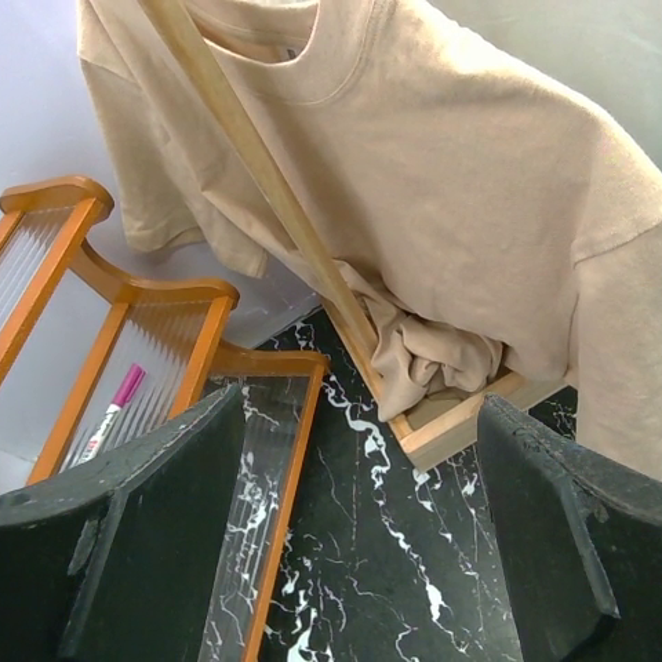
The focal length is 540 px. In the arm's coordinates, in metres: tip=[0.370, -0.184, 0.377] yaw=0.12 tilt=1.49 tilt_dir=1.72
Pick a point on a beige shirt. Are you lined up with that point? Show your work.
Beige shirt: at (457, 181)
Going straight down, the gripper lands at: (500, 608)
Gap right in the picture ≈ 0.032 m, after correcting for the viewing angle (in raw pixels, the point is left of the landing spot)
Gap up in the picture ≈ 0.135 m
Picture right, in the arm's axes = (cos(yaw), sin(yaw)) = (cos(0.12), sin(0.12)) = (0.993, 0.120)
Picture up, in the arm's axes = (-sin(yaw), cos(yaw)) = (-0.120, 0.993)
Move = gap right × picture right + gap up × picture up = 0.032 × (0.993, 0.120) + 0.135 × (-0.120, 0.993) = (0.016, 0.138) m
Goal = tip + move = (0.370, -0.184) + (0.016, 0.138) = (0.386, -0.046) m
Length of the move = √(0.016² + 0.138²) = 0.139 m
Lined up (within 0.02 m)? 0.139 ≥ 0.02, so no
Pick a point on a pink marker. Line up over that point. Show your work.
Pink marker: at (109, 411)
Going straight down, the gripper lands at: (500, 608)
Gap right in the picture ≈ -0.300 m
Gap up in the picture ≈ 0.144 m
Picture right, in the arm's axes = (cos(yaw), sin(yaw)) = (cos(0.12), sin(0.12)) = (0.993, 0.120)
Picture up, in the arm's axes = (-sin(yaw), cos(yaw)) = (-0.120, 0.993)
Move = gap right × picture right + gap up × picture up = -0.300 × (0.993, 0.120) + 0.144 × (-0.120, 0.993) = (-0.315, 0.107) m
Goal = tip + move = (0.370, -0.184) + (-0.315, 0.107) = (0.055, -0.077) m
Length of the move = √((-0.315)² + 0.107²) = 0.333 m
Lined up to begin with (within 0.02 m)? 0.333 ≥ 0.02, so no
